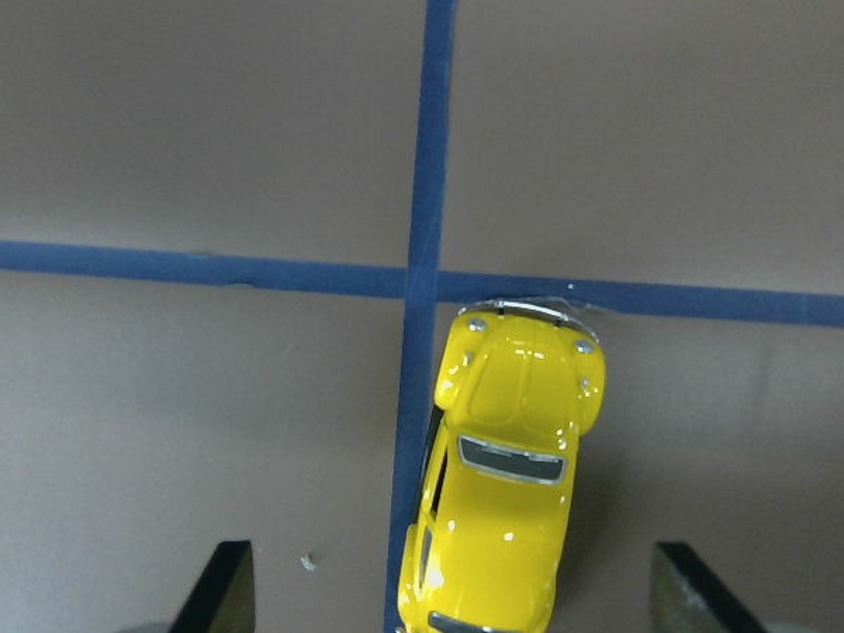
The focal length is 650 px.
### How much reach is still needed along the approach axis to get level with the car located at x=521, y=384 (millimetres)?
23mm

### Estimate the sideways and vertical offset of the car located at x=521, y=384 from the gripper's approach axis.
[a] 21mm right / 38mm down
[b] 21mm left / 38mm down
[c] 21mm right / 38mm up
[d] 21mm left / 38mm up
[c] 21mm right / 38mm up

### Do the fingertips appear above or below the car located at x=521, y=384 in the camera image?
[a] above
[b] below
[b] below

